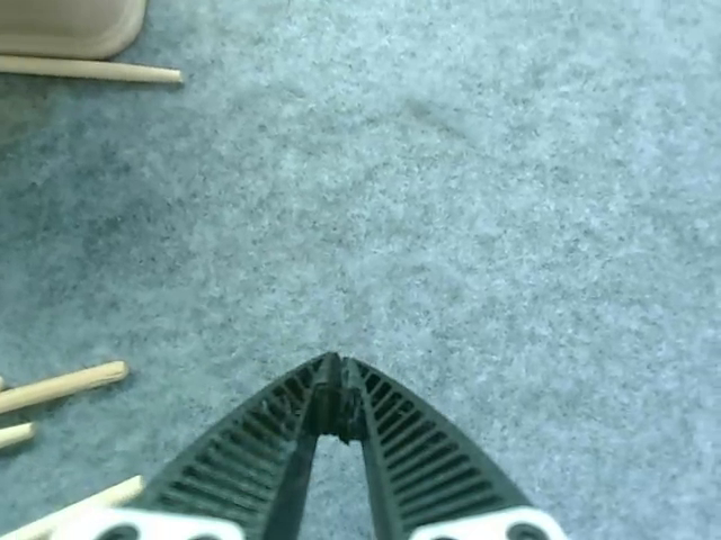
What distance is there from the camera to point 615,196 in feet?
0.594

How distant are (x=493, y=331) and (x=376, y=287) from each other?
0.040 m

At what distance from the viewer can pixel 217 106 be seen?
18.2 cm

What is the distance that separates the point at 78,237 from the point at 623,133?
19.4cm

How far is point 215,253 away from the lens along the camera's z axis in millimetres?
165

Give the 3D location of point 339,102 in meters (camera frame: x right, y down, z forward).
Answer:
(-0.012, -0.062, 0.186)

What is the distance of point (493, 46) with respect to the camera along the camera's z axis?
0.654 feet

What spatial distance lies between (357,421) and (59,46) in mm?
171

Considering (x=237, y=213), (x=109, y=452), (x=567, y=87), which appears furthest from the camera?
(x=567, y=87)

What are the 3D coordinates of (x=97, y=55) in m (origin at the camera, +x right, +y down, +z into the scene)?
(-0.100, -0.078, 0.184)

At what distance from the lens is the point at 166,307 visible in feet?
0.519

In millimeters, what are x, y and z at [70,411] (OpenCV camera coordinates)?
(-87, 41, 147)

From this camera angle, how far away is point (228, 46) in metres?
0.191

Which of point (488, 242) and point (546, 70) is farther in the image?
point (546, 70)

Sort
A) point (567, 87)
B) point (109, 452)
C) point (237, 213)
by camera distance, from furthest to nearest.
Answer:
point (567, 87), point (237, 213), point (109, 452)

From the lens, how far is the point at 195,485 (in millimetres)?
83

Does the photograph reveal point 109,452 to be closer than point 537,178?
Yes

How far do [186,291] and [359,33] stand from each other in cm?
11.8

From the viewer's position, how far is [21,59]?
6.96 inches

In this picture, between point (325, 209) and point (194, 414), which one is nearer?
point (194, 414)

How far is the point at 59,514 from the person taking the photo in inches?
5.37

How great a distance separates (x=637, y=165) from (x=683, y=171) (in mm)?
17

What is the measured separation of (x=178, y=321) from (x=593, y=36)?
19.0cm
